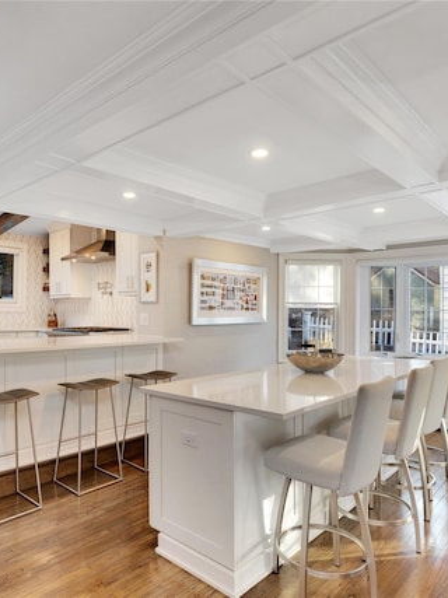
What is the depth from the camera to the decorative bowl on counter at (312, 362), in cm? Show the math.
Opposite edges: (287, 357), (343, 359)
Real span across the view ≈ 38.9 cm
Span in pixels = √((343 − 287)² + (359 − 357)²) = 56 px
Focal length ≈ 430 px
Depth = focal length × real span ÷ span in pixels = 430 × 38.9 ÷ 56 = 298.7 cm
